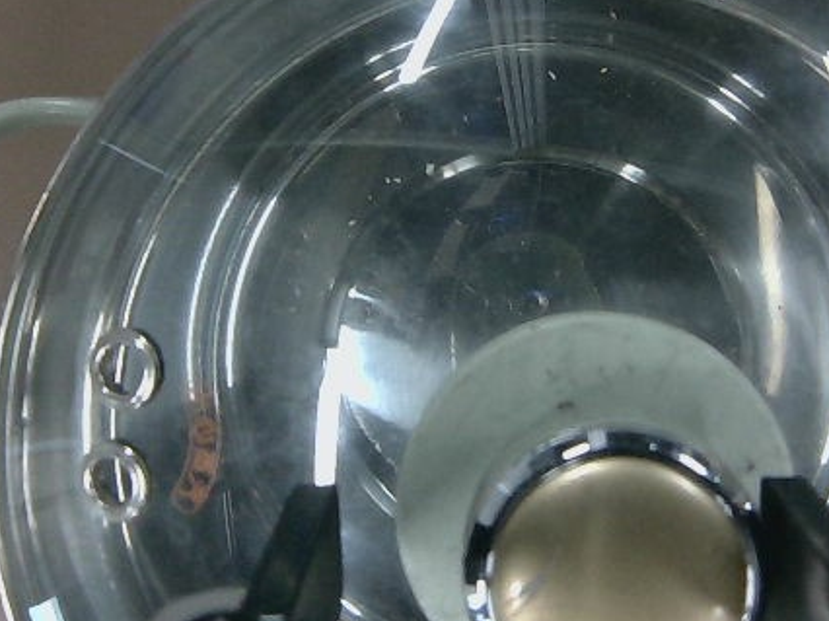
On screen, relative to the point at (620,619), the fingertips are higher.
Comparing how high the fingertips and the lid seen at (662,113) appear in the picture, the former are lower.
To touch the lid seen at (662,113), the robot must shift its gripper 4 centimetres to the right, 7 centimetres up and 10 centimetres forward.
